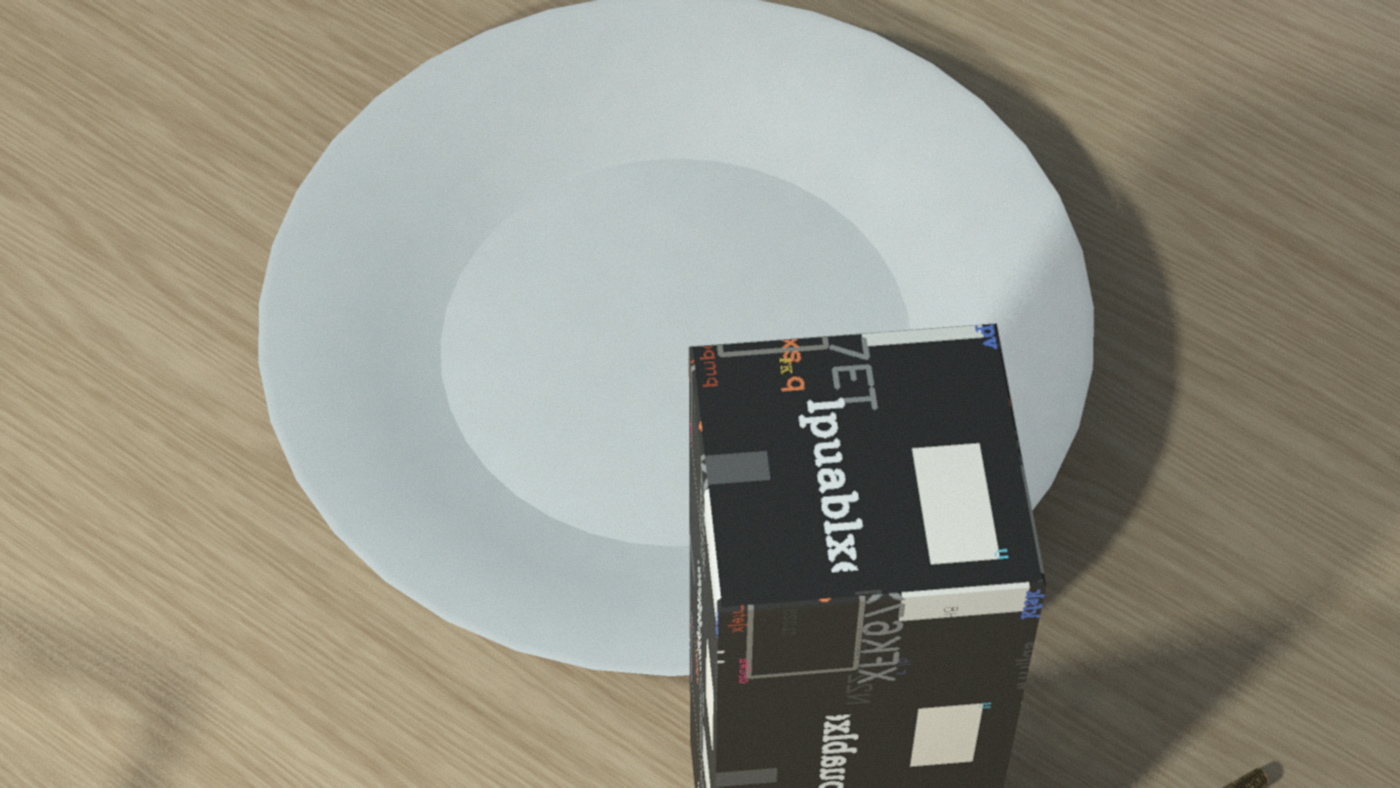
Between the plate at column 585, row 273 and the box at column 858, row 562, which is at greater depth? Format: JSON

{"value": "plate"}

dist point column 957, row 694 to the box at column 858, row 562 (centimeters)? Format: JSON

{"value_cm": 5.5}

Out of point column 514, row 594 and point column 957, row 694, which is closer in? Format: JSON

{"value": "point column 957, row 694"}

How far off is point column 393, row 196 from whoever took this picture (centimeters)? Format: JSON

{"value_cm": 88.6}

